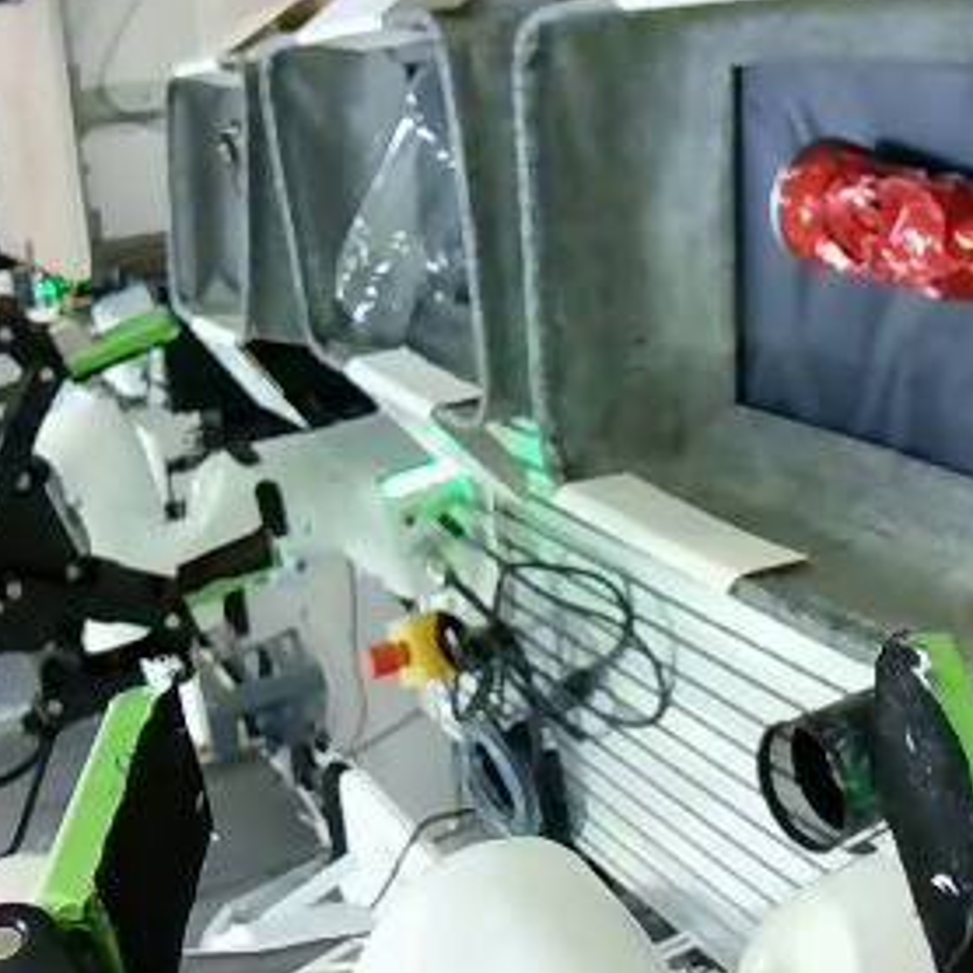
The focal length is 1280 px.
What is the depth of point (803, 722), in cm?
72.3
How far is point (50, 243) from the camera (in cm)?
241.7
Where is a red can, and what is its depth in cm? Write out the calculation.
Location: (859, 215)
Edges: (885, 280), (916, 169)
Size in the image = √((916 - 885)² + (280 - 169)²) = 115 px
Actual size ≈ 4.2 cm
Distance from the camera = focal length × actual size / size in the image = 1280 × 4.2 / 115 = 46.7 cm
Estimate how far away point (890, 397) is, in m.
0.521
